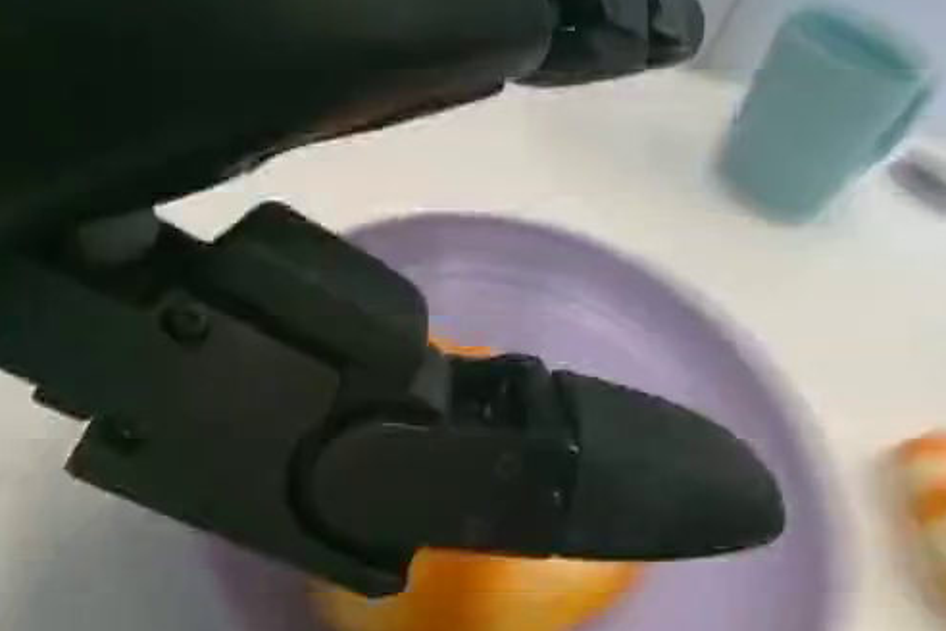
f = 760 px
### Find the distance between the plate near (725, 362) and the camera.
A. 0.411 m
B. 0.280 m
B

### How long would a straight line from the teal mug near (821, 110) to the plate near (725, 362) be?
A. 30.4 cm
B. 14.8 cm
B

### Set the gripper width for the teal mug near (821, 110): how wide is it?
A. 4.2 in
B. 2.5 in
A

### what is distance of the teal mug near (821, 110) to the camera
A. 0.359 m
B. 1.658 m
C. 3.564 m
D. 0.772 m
A

